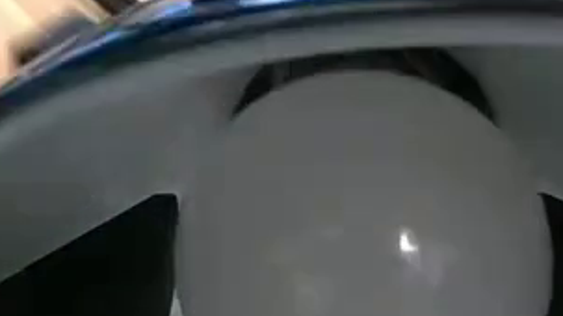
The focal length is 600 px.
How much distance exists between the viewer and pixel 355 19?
0.215 feet

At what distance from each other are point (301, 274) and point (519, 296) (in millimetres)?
29

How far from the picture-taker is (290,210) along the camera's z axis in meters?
0.081

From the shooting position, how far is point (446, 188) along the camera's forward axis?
0.080m

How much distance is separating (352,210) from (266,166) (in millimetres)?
13

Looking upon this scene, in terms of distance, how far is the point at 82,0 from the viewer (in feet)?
1.856

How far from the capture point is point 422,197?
0.259 ft

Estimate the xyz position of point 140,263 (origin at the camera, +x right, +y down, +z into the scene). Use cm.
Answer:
(-2.0, 1.5, 8.8)

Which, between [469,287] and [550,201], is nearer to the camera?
[469,287]

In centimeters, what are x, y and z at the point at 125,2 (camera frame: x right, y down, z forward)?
(-14.8, -14.8, 56.5)

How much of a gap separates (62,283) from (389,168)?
0.043 metres

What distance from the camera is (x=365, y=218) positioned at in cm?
7.9

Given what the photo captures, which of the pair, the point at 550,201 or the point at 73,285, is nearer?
the point at 73,285

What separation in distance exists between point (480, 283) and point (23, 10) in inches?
22.13

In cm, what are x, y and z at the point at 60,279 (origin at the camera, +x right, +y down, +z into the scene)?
(-2.6, 1.4, 7.3)

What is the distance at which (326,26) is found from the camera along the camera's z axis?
66 millimetres

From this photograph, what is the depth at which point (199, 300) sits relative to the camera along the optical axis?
85mm

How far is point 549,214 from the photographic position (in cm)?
9.4

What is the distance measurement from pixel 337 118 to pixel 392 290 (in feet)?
0.078

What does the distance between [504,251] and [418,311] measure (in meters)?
0.014
